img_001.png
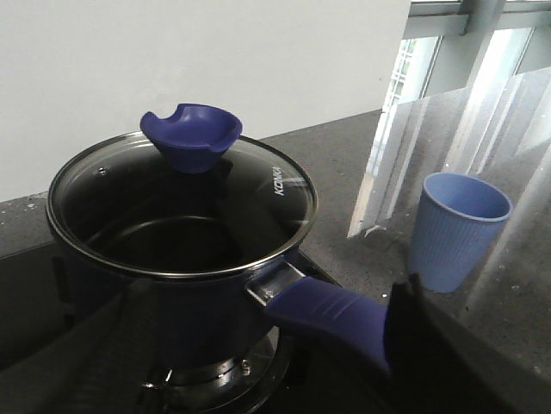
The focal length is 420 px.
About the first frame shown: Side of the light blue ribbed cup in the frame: right.
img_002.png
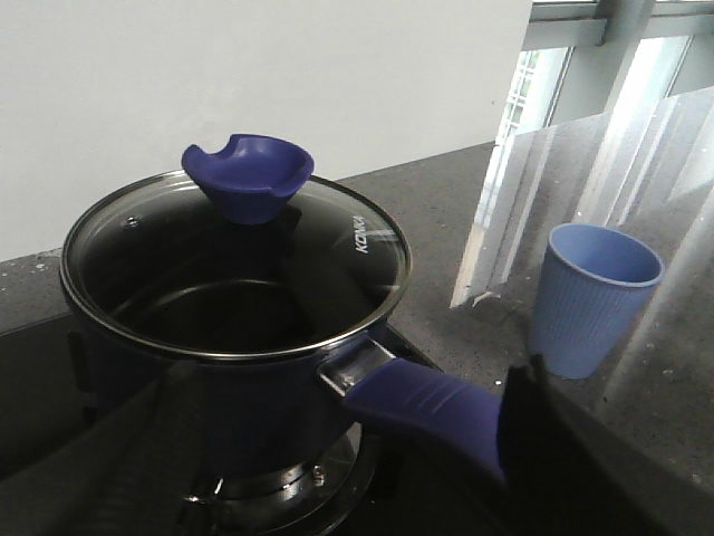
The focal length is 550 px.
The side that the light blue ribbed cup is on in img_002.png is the right.
